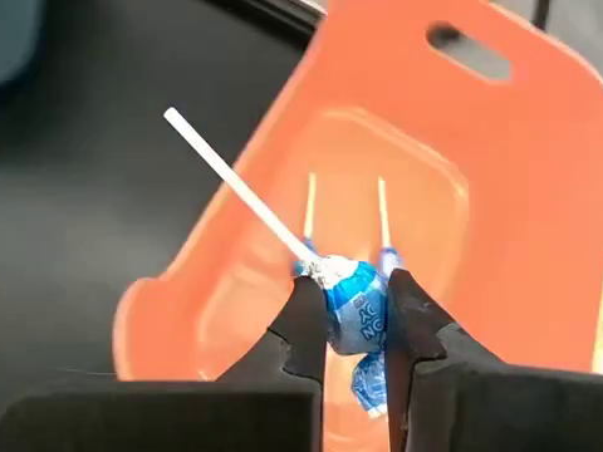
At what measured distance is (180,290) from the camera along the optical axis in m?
0.20

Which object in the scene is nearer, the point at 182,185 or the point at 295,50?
the point at 182,185

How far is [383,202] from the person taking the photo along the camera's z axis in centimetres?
30.7

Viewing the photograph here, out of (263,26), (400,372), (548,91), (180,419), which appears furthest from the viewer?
(263,26)

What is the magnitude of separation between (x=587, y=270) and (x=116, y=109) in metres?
0.30

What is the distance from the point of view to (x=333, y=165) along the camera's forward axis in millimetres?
309

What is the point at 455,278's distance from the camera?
0.971ft

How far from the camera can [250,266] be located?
26.9 centimetres

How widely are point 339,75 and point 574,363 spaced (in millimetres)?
222

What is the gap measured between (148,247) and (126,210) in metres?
0.03

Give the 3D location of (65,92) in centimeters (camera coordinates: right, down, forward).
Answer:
(-16.6, -9.4, 28.1)

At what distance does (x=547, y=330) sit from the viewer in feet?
0.68

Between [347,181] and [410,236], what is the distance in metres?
0.06

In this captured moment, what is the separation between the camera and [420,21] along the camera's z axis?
0.831ft

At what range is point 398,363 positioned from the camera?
0.223ft

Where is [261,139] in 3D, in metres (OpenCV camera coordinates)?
(-0.021, -0.046, 0.217)
